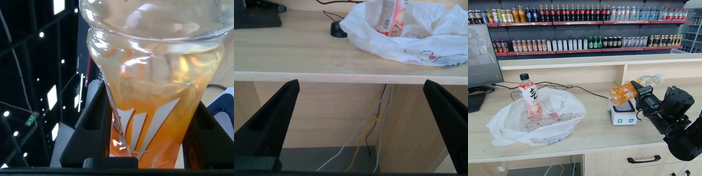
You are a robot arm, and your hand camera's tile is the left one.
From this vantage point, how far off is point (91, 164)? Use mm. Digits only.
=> 62
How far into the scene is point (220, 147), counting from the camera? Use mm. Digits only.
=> 65
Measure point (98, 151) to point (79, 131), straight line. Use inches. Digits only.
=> 0.6
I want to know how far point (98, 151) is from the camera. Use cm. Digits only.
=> 6.9
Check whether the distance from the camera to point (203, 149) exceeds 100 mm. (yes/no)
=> No.
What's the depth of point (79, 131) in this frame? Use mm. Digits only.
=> 78
